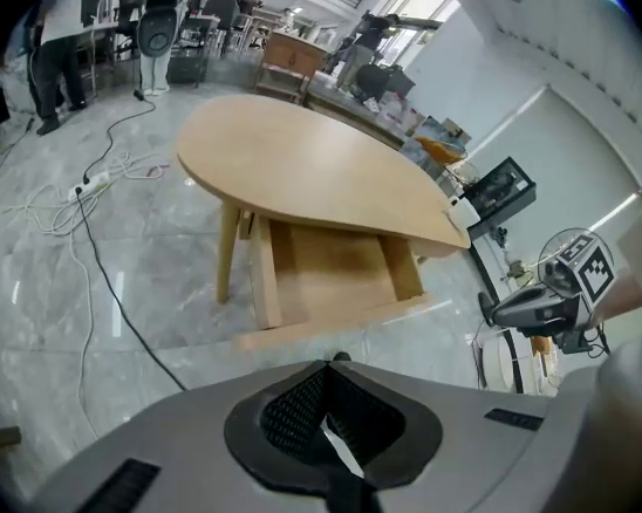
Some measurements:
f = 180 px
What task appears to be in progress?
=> Opening or closing a table drawer.
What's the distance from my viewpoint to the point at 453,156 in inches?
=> 66.9
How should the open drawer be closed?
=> Push its front panel gently inward.
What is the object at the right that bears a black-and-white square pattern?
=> It appears to be a robotic gripper or handheld device with a visual marker attached.
